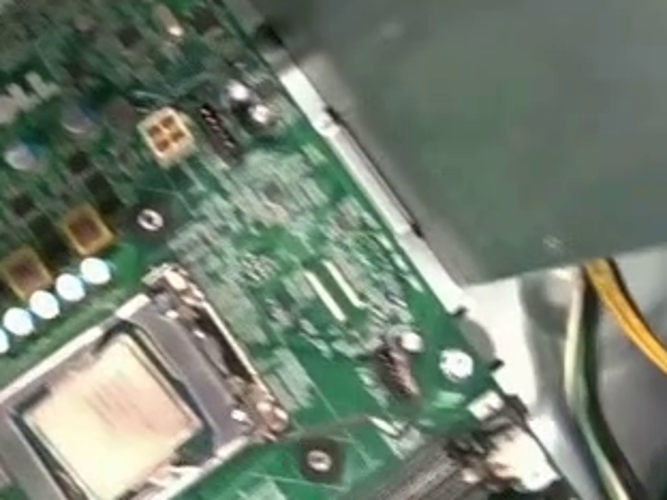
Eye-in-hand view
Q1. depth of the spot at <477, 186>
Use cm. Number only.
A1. 17.7

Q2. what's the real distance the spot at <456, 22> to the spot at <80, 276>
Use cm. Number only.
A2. 12.0

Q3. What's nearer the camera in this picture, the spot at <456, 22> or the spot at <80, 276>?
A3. spot at <456, 22>

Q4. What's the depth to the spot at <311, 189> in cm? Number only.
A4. 22.5

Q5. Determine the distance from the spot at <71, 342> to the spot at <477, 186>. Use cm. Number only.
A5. 10.6

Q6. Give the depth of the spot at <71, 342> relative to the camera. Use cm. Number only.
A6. 20.8

